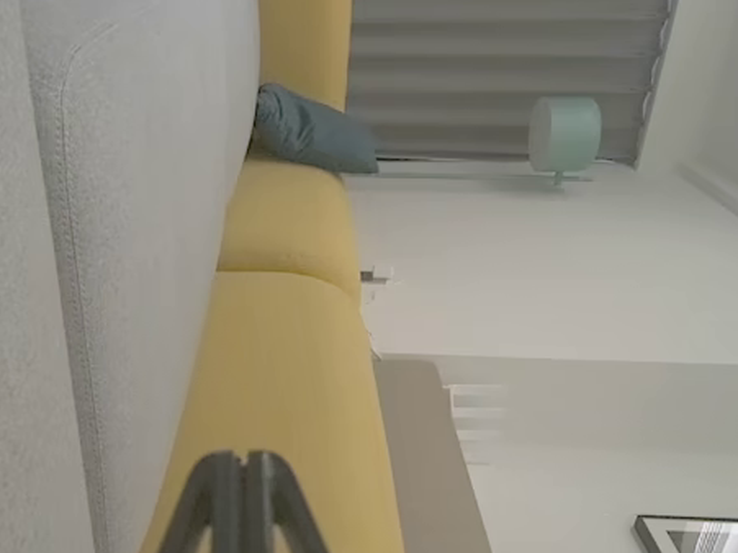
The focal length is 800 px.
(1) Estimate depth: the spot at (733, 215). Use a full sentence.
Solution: The camera sees the spot at (733, 215) at a depth of 3.53 meters.
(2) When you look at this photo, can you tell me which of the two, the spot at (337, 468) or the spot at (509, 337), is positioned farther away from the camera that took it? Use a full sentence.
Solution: When the spot at (337, 468) and the spot at (509, 337) are compared by camera distance, the farther is the spot at (509, 337).
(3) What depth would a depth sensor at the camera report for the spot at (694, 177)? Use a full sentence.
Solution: The spot at (694, 177) has a depth from the camera of 3.95 meters.
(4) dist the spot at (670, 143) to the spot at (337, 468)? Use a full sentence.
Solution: The distance from the spot at (670, 143) to the spot at (337, 468) is 3.30 meters.
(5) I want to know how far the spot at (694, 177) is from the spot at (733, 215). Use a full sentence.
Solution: The vector from the spot at (694, 177) to the spot at (733, 215) has a length of 0.47 meters.
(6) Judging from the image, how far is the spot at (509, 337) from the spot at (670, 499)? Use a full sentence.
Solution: A straight line from the spot at (509, 337) to the spot at (670, 499) would be 0.58 meters long.
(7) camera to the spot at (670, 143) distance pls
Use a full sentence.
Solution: The spot at (670, 143) sits 3.98 meters from the camera.
